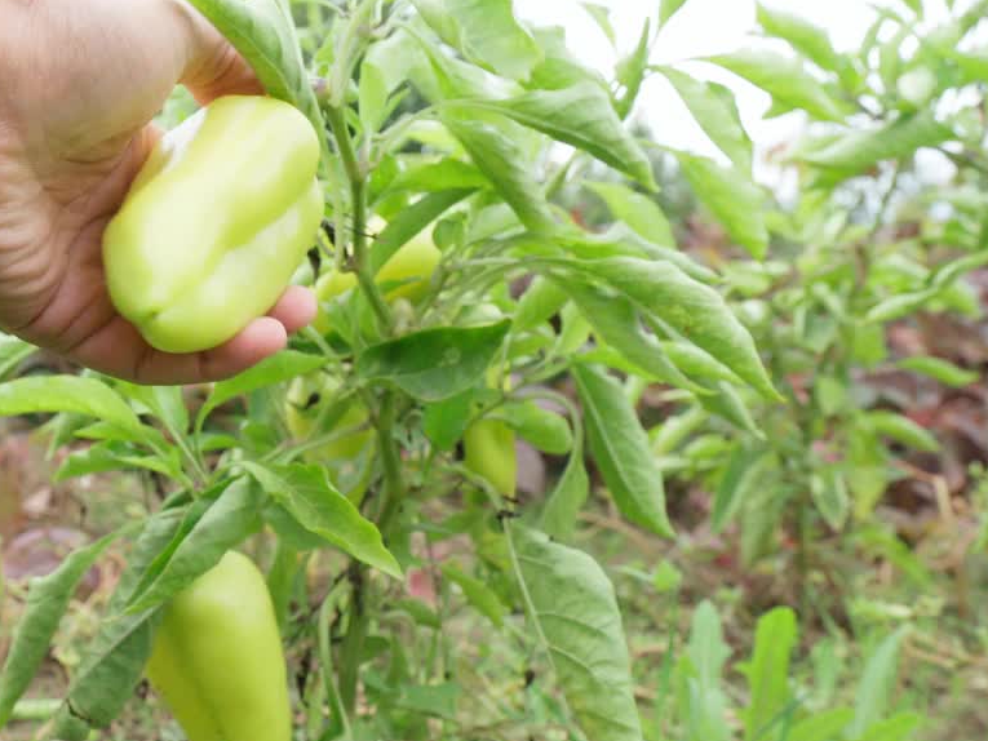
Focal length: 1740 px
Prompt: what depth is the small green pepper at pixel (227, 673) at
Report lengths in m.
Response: 0.657 m.

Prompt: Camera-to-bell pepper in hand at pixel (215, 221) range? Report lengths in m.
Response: 0.605 m.

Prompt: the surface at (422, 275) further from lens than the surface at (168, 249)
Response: Yes.

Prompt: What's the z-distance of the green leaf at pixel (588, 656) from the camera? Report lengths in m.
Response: 0.637 m.

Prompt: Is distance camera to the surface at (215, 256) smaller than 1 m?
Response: Yes.

